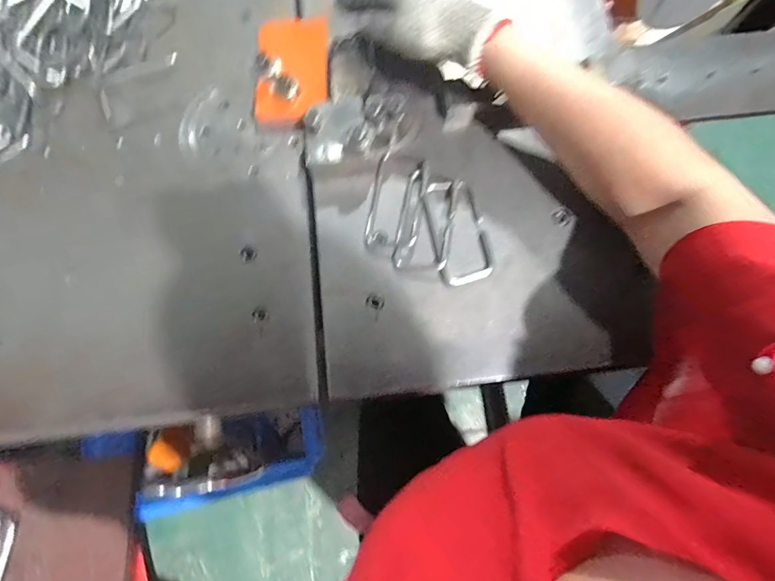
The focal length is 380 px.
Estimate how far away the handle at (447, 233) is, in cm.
36.4
